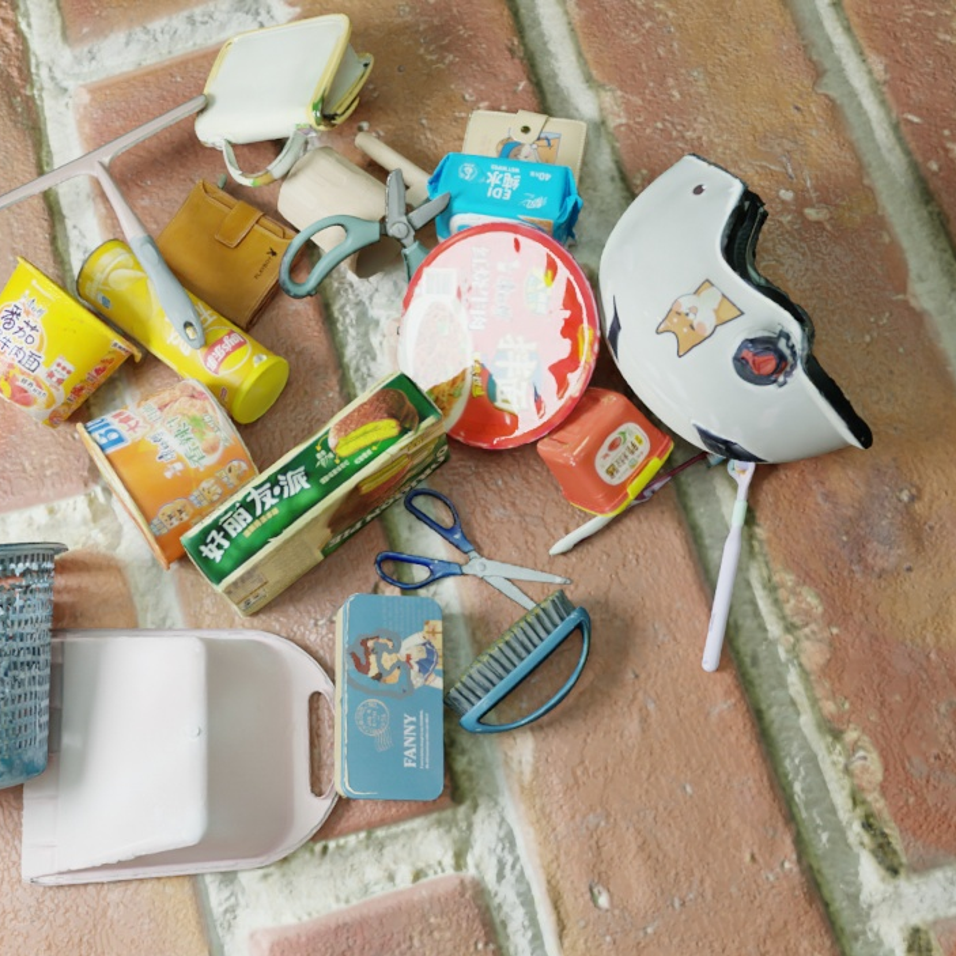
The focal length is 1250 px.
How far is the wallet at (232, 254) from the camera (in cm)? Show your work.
Endpoints: (176, 212), (279, 289)
Real size ≈ 12.4 cm
Size in the image = √((279 − 176)² + (289 − 212)²) = 129 px
Distance from the camera = focal length × real size / size in the image = 1250 × 12.4 / 129 = 120.2 cm
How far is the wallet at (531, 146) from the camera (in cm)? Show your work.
Endpoints: (467, 123), (584, 153)
Real size ≈ 11.5 cm
Size in the image = √((584 − 467)² + (153 − 123)²) = 121 px
Distance from the camera = focal length × real size / size in the image = 1250 × 11.5 / 121 = 118.8 cm
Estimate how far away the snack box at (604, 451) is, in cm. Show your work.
Endpoints: (642, 412), (564, 497)
Real size ≈ 9.9 cm
Size in the image = √((642 − 564)² + (497 − 412)²) = 115 px
Distance from the camera = focal length × real size / size in the image = 1250 × 9.9 / 115 = 107.6 cm
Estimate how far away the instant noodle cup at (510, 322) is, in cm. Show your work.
Endpoints: (498, 222), (498, 449)
Real size ≈ 19.8 cm
Size in the image = 449 − 222 = 227 px
Distance from the camera = focal length × real size / size in the image = 1250 × 19.8 / 227 = 109.0 cm
